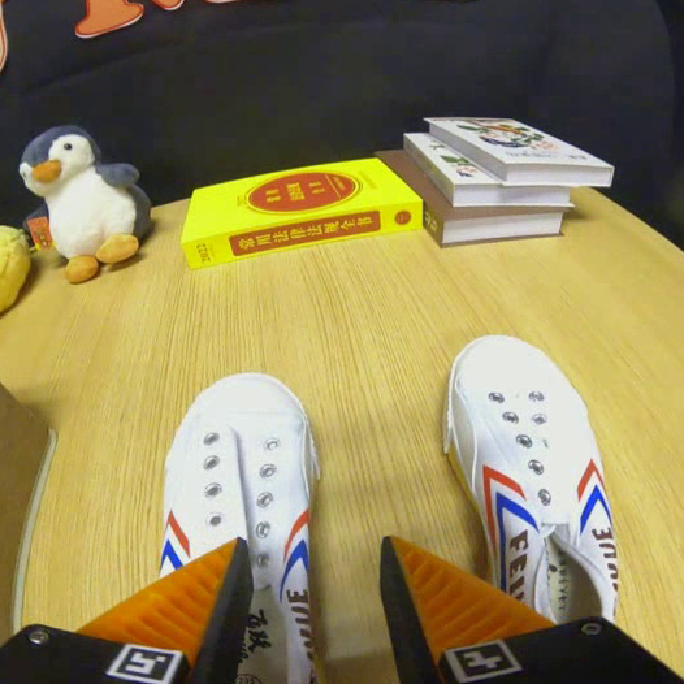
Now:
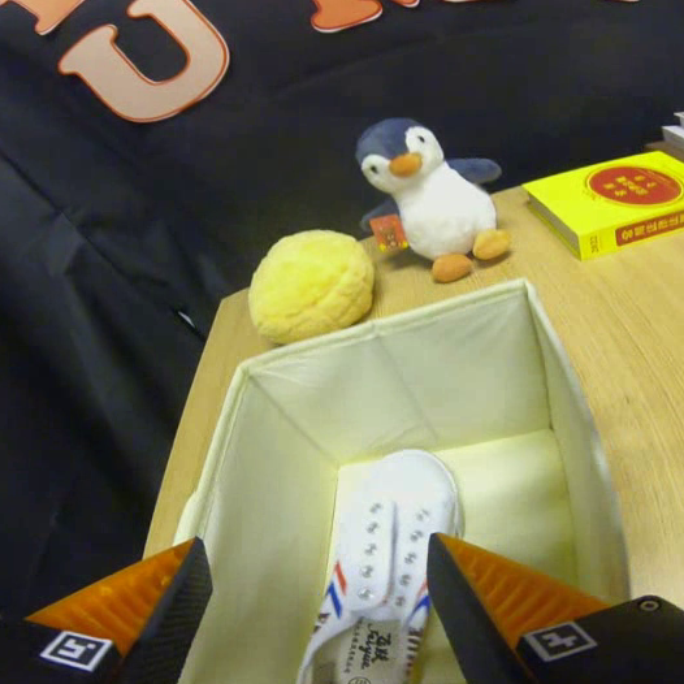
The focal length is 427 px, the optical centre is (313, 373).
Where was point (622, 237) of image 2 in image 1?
[239, 246]
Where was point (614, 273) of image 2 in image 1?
[208, 284]
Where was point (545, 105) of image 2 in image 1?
[276, 110]
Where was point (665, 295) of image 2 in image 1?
[244, 310]
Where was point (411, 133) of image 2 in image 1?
[60, 141]
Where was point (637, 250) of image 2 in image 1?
[256, 260]
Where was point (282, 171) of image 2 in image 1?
hidden
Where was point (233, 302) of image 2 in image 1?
out of view
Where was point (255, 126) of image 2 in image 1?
[9, 122]
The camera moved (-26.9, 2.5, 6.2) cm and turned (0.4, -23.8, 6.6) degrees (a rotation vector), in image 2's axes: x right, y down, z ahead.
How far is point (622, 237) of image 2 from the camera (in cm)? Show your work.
In image 1: (239, 246)
Lens distortion: too large to triangulate
Depth by eye ≈ 37.5 cm
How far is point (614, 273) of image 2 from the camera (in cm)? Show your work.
In image 1: (208, 284)
Lens distortion: too large to triangulate
Depth by eye ≈ 37.5 cm
